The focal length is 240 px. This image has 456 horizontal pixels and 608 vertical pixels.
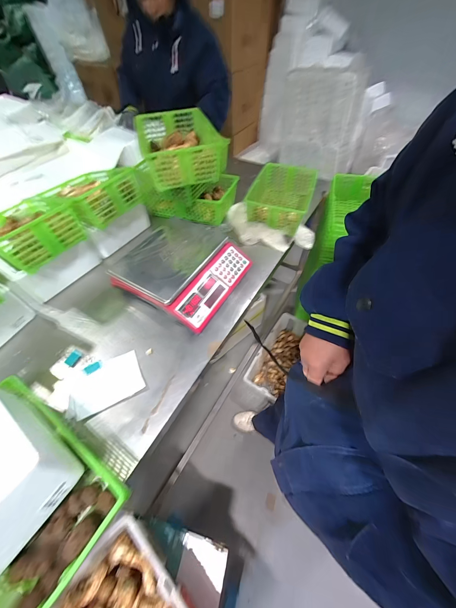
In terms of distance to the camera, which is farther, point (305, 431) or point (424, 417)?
point (305, 431)

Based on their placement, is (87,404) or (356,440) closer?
(356,440)

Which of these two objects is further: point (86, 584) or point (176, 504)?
point (176, 504)

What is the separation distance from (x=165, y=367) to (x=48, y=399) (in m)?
0.270

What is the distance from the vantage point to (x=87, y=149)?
3.591ft

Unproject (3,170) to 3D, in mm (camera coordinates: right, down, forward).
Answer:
(-896, -532, 942)

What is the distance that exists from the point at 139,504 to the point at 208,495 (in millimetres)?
286

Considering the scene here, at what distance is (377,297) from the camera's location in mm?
198

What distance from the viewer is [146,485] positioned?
917mm

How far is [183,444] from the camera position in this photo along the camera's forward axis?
3.533ft

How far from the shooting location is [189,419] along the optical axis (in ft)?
3.801

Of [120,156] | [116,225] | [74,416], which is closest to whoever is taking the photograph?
[74,416]

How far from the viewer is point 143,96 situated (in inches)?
44.54

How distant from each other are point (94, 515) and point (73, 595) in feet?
0.952

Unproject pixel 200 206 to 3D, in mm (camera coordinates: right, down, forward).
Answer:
(-98, -352, 857)

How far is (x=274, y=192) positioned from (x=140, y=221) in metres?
0.564

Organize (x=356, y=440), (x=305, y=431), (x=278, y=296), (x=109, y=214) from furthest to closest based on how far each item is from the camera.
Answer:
(x=278, y=296)
(x=109, y=214)
(x=305, y=431)
(x=356, y=440)

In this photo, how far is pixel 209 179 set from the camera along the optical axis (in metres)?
0.676

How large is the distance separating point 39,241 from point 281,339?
1.198m

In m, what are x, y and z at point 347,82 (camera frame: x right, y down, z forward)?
(0.716, -1.321, 1.412)

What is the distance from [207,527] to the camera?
928 mm

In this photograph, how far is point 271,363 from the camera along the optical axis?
1375mm

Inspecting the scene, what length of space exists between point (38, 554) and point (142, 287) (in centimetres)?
50.8
